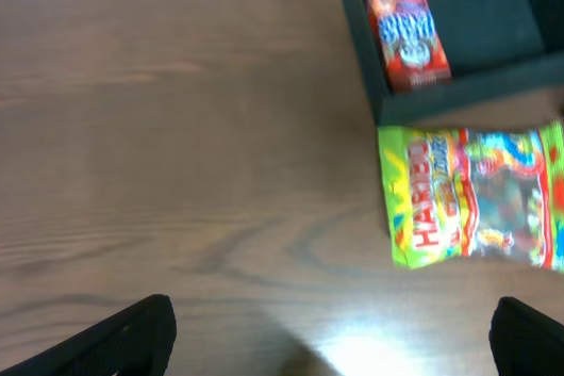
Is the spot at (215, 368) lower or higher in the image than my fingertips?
lower
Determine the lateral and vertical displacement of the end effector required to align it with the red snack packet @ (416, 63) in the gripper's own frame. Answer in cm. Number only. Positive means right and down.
(7.8, -3.9)
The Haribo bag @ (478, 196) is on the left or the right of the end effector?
right
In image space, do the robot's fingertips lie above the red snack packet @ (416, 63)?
no
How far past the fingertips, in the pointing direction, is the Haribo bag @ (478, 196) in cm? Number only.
21.3
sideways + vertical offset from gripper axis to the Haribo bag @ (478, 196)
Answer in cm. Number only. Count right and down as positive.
(13.6, 7.1)
